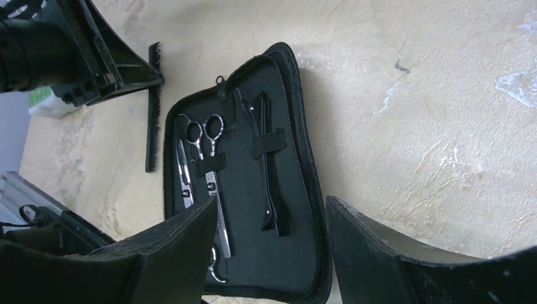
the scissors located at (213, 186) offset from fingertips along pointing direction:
8.8cm
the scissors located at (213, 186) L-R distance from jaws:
5.9cm to the left
